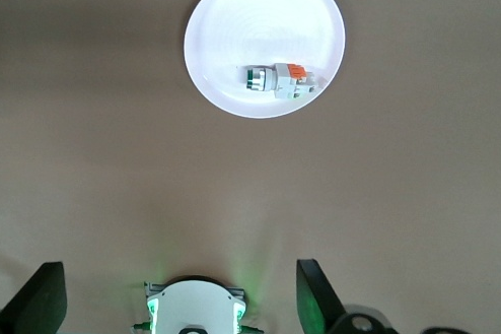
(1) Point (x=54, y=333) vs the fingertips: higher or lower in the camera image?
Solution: lower
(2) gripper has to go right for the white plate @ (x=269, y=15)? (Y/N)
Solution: Y
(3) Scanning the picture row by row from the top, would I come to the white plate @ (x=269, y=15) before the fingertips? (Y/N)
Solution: Y
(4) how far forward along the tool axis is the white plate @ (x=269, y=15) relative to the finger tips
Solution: 30.2 cm
